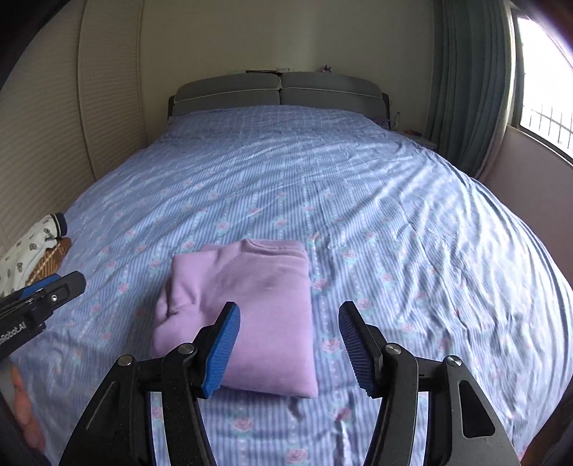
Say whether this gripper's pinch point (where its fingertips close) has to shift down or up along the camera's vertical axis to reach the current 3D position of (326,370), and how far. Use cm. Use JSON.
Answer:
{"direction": "down", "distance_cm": 9.7}

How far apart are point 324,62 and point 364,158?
1565 mm

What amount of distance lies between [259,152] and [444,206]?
578mm

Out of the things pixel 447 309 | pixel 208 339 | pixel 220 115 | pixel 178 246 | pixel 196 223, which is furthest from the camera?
pixel 220 115

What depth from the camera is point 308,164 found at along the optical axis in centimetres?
59.6

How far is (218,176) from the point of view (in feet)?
1.762

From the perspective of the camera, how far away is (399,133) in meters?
1.760

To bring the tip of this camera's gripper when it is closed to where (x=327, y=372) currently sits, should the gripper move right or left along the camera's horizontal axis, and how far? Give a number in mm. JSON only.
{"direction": "right", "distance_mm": 39}

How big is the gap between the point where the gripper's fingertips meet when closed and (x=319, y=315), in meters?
0.143

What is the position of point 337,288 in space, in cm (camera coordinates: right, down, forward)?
(6.4, 5.6, 28.7)

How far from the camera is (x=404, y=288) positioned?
0.945 feet

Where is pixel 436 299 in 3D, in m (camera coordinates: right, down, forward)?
(0.219, 0.080, 0.271)

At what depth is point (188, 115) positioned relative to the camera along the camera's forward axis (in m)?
1.348

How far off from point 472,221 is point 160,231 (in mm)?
717

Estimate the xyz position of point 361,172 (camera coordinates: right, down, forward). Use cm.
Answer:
(20.1, -20.7, 57.5)

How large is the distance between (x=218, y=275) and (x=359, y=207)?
1.005ft

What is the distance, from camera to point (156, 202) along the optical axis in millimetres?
448

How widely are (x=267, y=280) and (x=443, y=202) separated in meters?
0.525

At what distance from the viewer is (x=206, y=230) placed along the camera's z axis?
0.366 m

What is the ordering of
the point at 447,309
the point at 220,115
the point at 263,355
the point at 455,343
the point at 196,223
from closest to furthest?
the point at 263,355
the point at 455,343
the point at 447,309
the point at 196,223
the point at 220,115

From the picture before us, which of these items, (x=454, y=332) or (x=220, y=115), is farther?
(x=220, y=115)

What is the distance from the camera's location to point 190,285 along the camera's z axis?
225 millimetres

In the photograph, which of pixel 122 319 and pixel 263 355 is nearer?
pixel 263 355

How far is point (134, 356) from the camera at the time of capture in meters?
0.199

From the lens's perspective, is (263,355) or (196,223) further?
(196,223)

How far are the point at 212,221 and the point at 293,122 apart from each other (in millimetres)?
1008

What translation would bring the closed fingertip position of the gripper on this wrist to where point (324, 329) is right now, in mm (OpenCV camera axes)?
(40, 62, 116)
